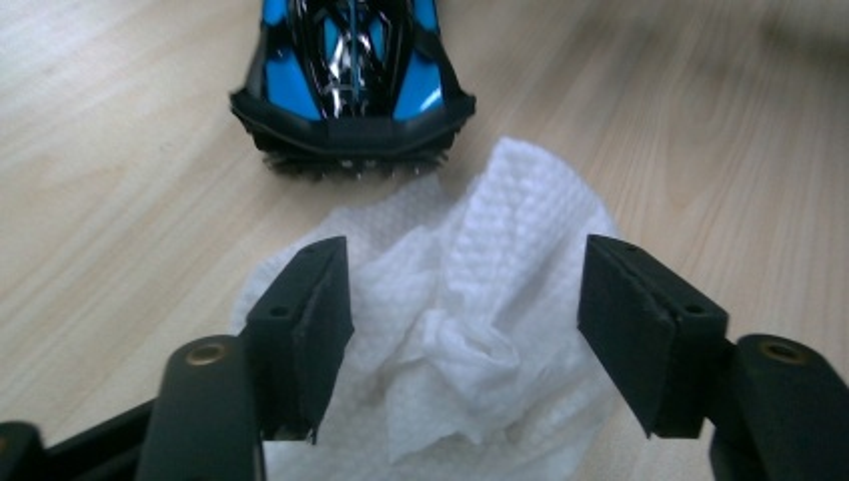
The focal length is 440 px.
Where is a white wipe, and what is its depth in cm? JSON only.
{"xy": [473, 395], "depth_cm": 9.3}
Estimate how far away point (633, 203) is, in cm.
16.1
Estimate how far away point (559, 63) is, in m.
0.193
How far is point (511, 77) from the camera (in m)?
0.184
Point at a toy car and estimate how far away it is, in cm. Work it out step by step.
Pixel: (351, 103)
Edge pixels: (245, 86), (459, 86)
Span in the image = 459 - 245 = 214 px
Actual span ≈ 6.5 cm
Depth = focal length · actual span / span in the image = 440 · 6.5 / 214 = 13.4 cm
